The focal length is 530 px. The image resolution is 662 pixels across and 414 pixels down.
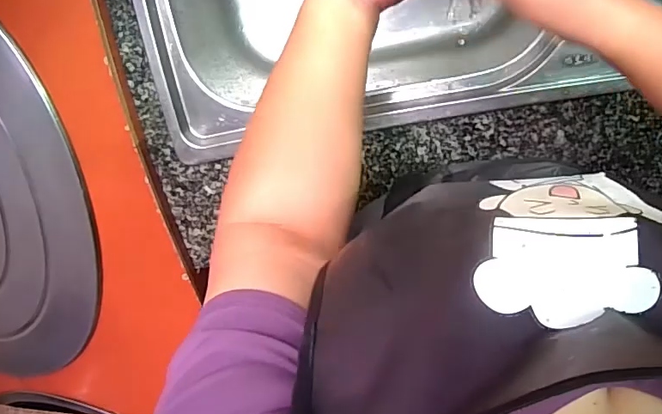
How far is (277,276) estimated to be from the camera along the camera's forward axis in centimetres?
31.9

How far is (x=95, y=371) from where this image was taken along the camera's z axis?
30.03 inches

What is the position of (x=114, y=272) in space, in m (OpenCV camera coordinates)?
(-0.290, 0.088, 0.663)

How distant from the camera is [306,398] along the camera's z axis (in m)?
0.206

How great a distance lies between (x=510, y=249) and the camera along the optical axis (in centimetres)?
24.0

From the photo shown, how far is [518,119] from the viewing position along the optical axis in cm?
52.9

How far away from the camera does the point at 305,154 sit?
0.370m

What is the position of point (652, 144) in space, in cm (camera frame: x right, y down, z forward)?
(36.0, -6.8, 51.6)

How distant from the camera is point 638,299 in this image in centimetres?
20.9

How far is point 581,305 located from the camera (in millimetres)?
218

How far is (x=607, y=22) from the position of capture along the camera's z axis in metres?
0.269

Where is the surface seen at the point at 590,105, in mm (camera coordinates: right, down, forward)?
(274, -107, 509)
